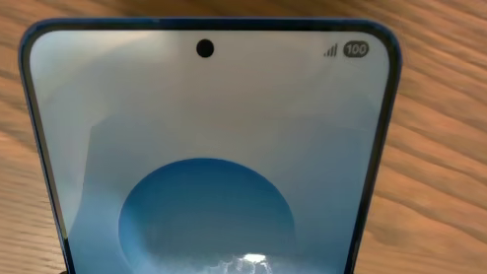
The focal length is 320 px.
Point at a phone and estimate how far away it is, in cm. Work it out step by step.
Position in the image: (211, 118)
Opposite edges: (47, 186), (373, 186)
Size in the image = 373 - 47 = 326 px
True size ≈ 7.6 cm
Distance from the camera = focal length · true size / size in the image = 320 · 7.6 / 326 = 7.5 cm
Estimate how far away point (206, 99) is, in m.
0.066
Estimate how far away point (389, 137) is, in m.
0.151
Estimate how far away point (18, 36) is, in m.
0.126
